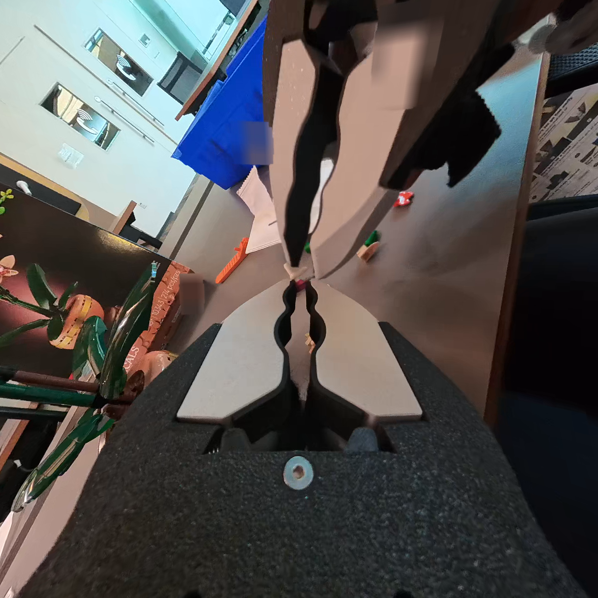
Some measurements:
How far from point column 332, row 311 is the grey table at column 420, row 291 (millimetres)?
Straight line: 73 mm.
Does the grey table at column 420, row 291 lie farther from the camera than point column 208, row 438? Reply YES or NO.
YES
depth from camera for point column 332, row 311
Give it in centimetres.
It's 10.0 cm away.
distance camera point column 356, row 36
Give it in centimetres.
Maybe 10.3 cm.
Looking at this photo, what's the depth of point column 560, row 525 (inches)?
Looks like 6.0 in.
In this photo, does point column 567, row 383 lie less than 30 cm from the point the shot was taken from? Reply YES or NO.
YES
